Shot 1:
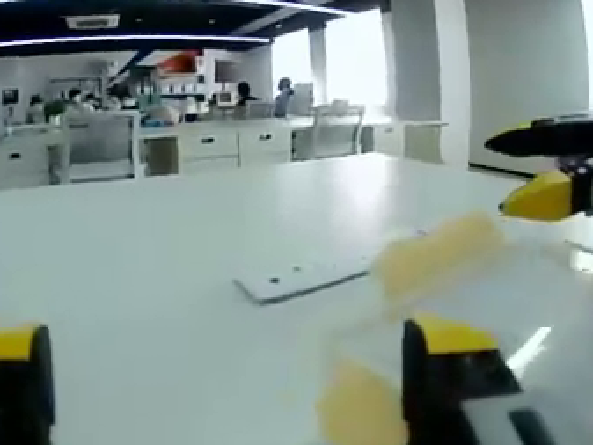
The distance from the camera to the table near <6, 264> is thirty-three centimetres.
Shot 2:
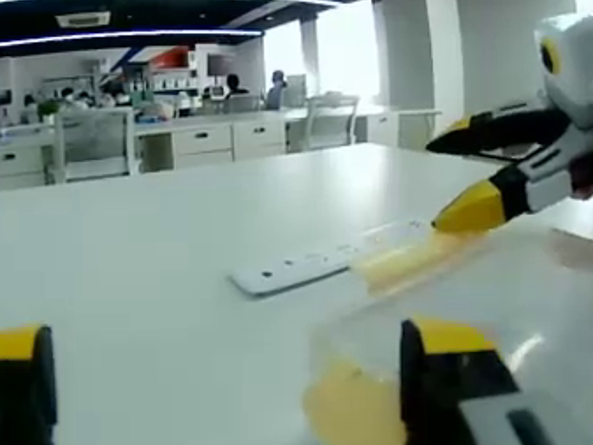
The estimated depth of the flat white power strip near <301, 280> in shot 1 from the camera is thirty-six centimetres.
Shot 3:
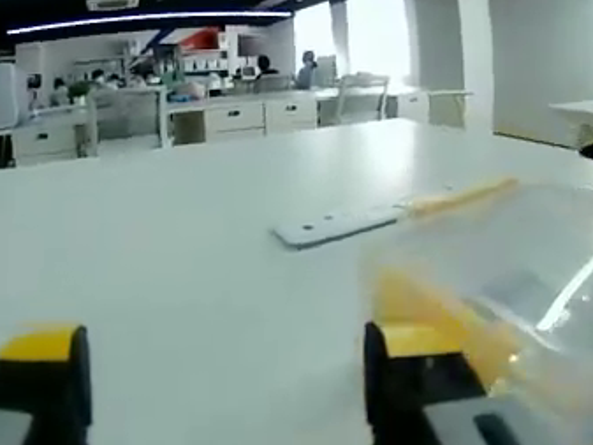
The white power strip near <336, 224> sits thirty-eight centimetres from the camera.
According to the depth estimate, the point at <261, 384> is nineteen centimetres from the camera.
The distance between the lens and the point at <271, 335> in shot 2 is twenty-seven centimetres.
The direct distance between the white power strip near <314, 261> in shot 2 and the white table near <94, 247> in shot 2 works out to twenty-six centimetres.
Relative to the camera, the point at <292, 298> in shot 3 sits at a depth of twenty-seven centimetres.
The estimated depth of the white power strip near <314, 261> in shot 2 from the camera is thirty-nine centimetres.
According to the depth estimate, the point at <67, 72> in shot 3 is four hundred seventy-seven centimetres from the camera.
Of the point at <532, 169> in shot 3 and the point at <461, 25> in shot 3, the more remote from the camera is the point at <461, 25> in shot 3.
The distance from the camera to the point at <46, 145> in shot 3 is one hundred seventy-three centimetres.
